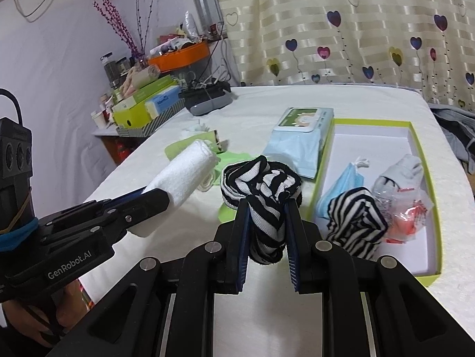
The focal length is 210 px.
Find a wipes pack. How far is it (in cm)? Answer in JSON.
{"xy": [301, 141], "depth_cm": 30.0}
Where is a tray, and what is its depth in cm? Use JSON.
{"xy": [416, 148], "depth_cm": 27.9}
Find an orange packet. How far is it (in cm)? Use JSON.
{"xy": [409, 214], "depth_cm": 17.0}
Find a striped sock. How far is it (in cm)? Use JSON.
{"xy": [263, 186], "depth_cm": 12.1}
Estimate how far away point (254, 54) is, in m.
0.752
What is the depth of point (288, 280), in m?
0.198
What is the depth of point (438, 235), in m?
0.155
